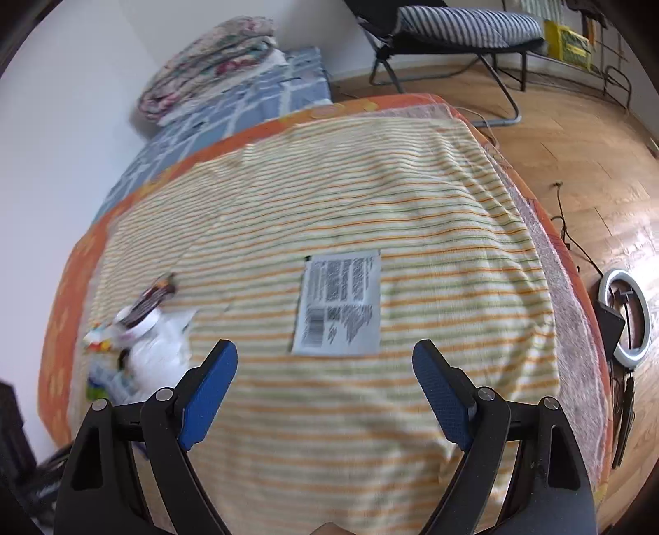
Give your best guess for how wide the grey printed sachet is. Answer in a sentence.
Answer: The physical width of the grey printed sachet comes out to 58 mm.
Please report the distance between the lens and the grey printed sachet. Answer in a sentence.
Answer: Seen from the camera, the grey printed sachet lies at a depth of 176 mm.
